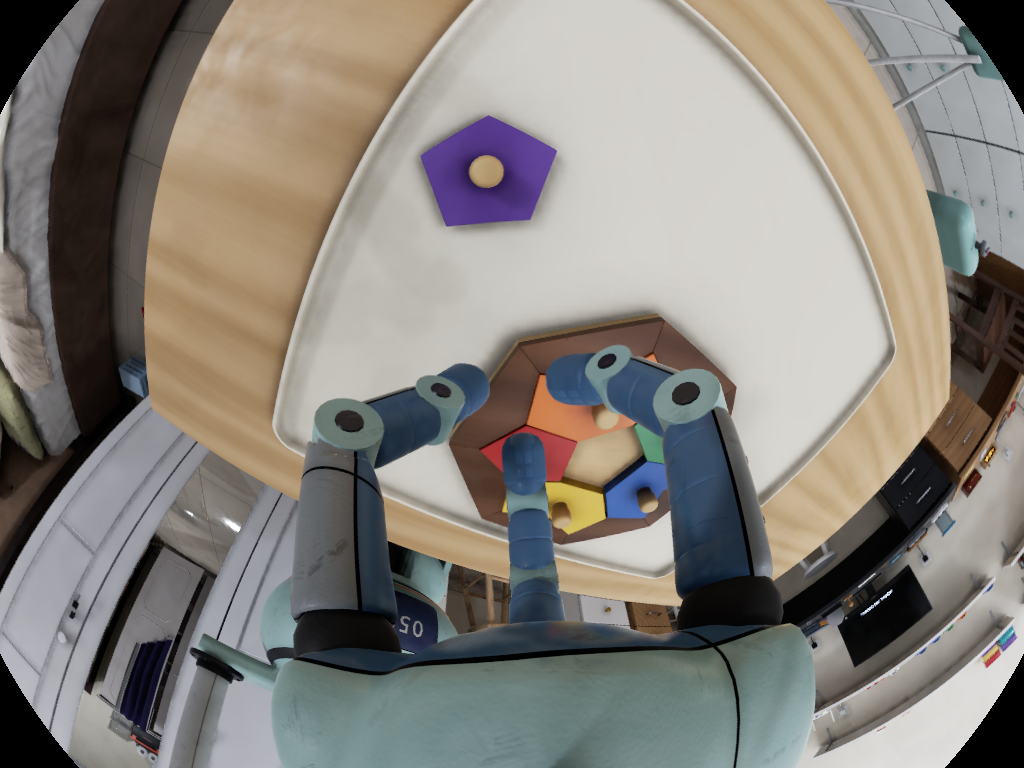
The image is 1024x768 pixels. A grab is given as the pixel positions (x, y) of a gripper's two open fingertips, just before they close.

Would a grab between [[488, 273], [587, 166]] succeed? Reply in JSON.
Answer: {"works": false, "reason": "slips"}

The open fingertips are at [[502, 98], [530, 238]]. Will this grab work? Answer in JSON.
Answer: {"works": true}

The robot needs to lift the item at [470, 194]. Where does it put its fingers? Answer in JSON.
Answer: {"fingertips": [[492, 105], [499, 235]]}

